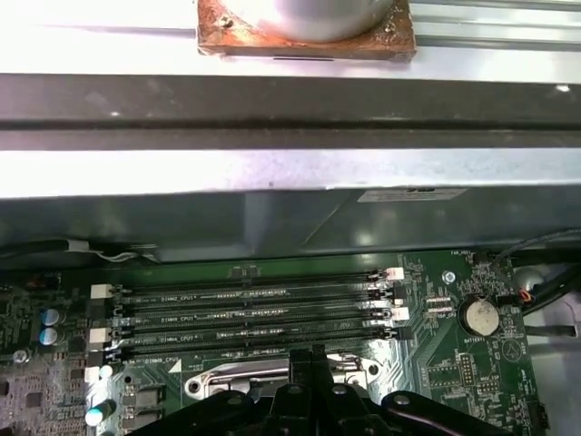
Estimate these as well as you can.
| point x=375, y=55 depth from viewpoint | 0.26 m. |
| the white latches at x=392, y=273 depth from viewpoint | 0.19 m. |
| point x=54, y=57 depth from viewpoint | 0.23 m. |
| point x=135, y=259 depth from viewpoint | 0.18 m. |
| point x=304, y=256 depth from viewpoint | 0.20 m. |
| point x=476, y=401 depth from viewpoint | 0.20 m. |
